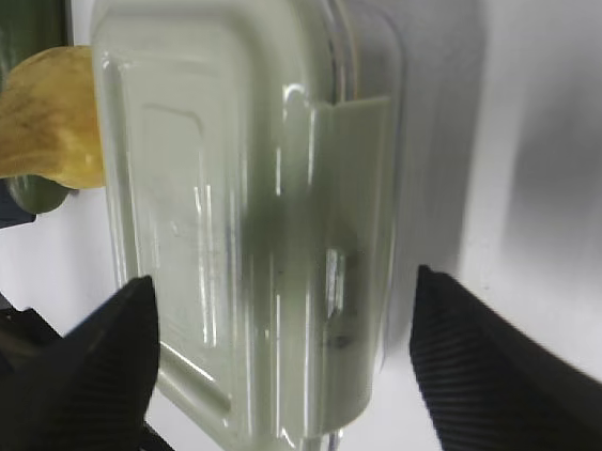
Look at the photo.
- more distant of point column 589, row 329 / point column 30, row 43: Point column 30, row 43.
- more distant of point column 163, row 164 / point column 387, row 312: Point column 387, row 312.
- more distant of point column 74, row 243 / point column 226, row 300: Point column 74, row 243.
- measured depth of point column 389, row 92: 160 millimeters.
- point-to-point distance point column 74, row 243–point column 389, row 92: 314 millimeters.
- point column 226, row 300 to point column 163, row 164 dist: 44 millimeters.
